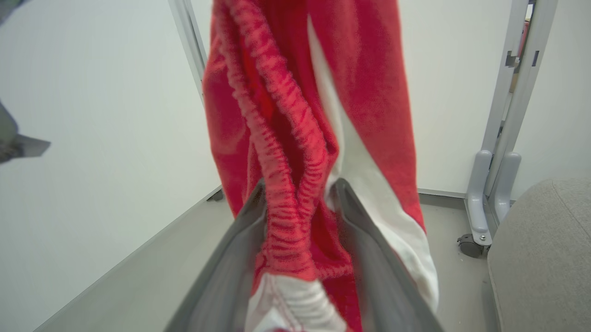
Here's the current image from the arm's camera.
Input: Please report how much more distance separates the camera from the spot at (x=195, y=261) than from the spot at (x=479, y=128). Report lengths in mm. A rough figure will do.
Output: 137
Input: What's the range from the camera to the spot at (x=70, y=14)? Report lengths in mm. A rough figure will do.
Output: 503
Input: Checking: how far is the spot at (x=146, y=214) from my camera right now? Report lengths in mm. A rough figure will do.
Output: 737
